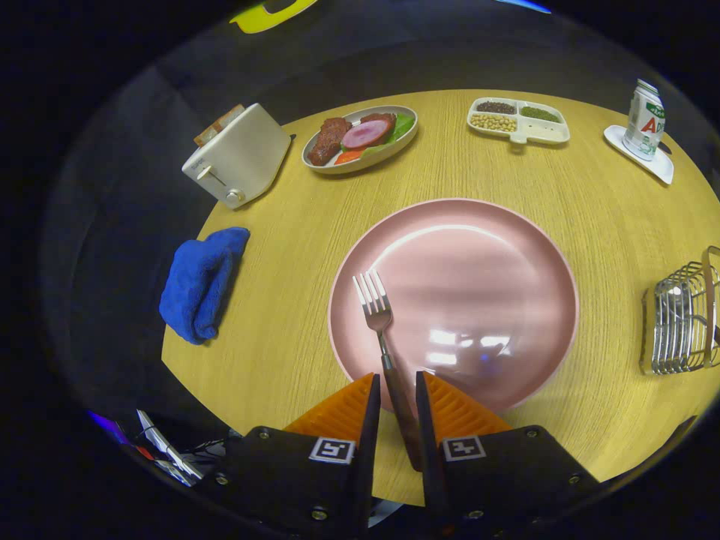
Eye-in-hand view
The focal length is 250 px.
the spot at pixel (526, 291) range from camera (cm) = 16.3
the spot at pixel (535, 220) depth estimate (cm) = 19.1
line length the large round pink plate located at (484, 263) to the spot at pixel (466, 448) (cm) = 17.2
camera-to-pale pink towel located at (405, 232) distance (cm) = no pale pink towel in this image
